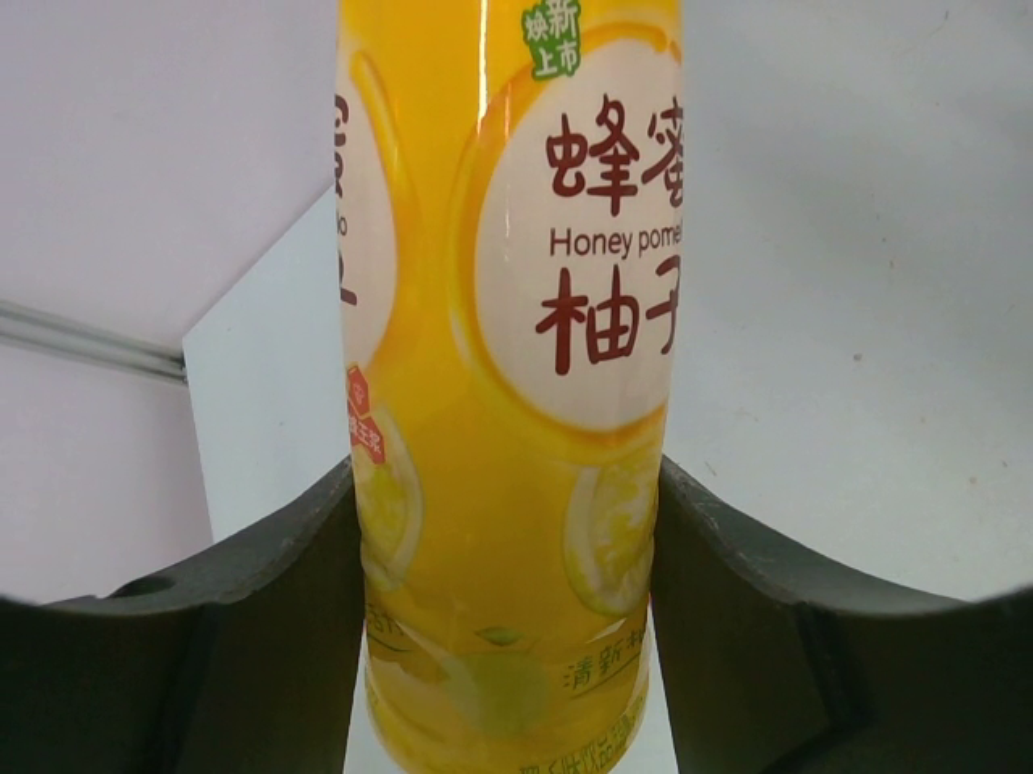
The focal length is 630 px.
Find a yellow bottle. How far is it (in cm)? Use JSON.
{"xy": [507, 136], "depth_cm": 7.9}
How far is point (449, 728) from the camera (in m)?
0.11
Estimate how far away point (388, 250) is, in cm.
8.7
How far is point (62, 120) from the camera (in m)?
0.52
